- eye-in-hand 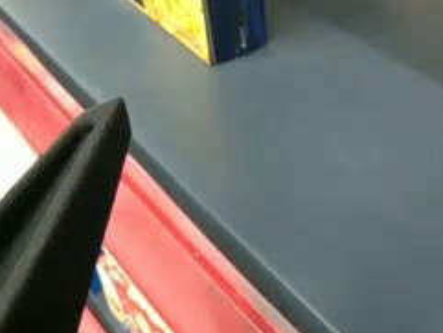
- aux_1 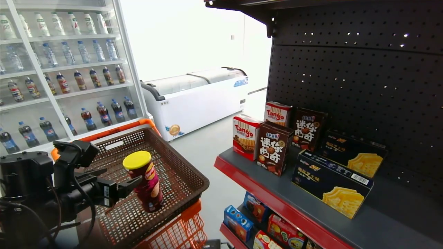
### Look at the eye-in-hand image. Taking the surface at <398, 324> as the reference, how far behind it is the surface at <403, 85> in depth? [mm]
About 98 mm

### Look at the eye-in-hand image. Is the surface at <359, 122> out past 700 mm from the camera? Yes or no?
No

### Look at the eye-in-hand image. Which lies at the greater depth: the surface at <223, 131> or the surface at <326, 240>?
The surface at <223, 131>

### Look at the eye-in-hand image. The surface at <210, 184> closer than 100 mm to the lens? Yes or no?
No

